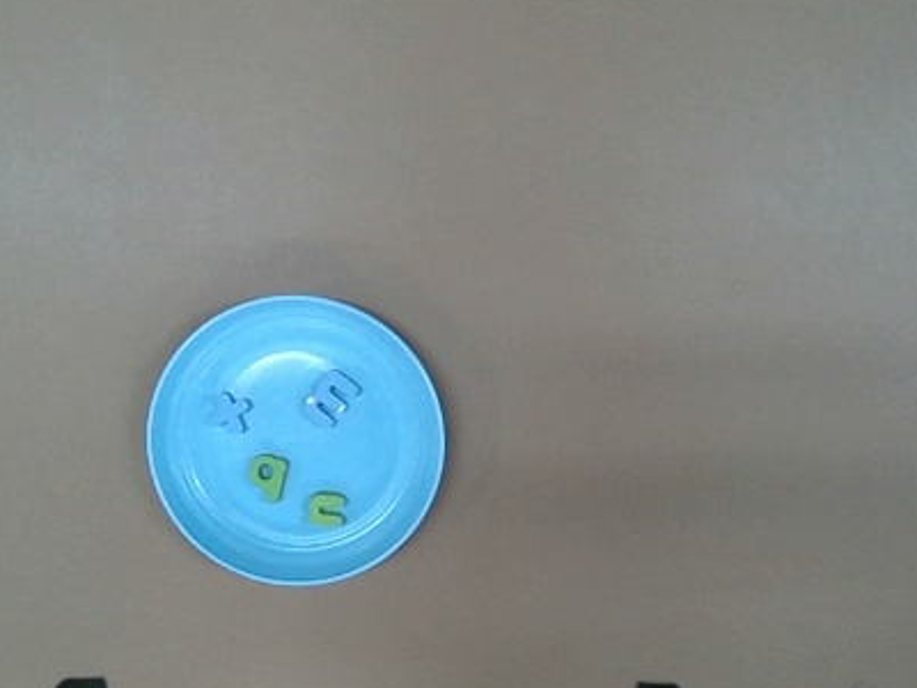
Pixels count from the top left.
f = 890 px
the blue plate - width (centimetres)	20
range to the blue plate (centimetres)	61
estimated depth of the small green lower-case letter at (269,468) (centimetres)	62
